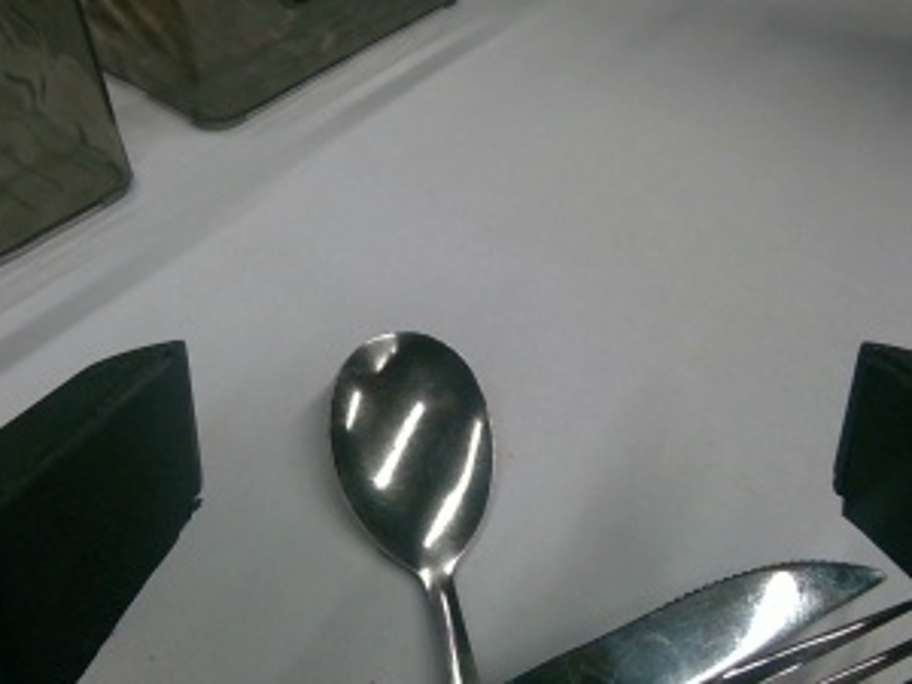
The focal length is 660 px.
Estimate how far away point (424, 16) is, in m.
0.288
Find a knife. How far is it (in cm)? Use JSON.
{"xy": [752, 609], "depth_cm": 13.2}
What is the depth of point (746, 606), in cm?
13.2
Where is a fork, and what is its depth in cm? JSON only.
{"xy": [804, 649], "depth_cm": 12.8}
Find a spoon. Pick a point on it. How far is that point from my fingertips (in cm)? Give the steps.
Where the fingertips would meet: pixel (512, 363), depth ≈ 11.4 cm
Spoon: pixel (408, 408), depth ≈ 14.5 cm
Forward = object depth − fingertip depth = 14.5 − 11.4 = 3.1 cm
Right of the fingertips ≈ -2.0 cm
Down from the fingertips ≈ 1.2 cm
Total distance = √(forward² + right² + down²) = √(3.1² + (-2.0)² + 1.2²) = 3.9 cm
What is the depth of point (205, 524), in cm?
13.4
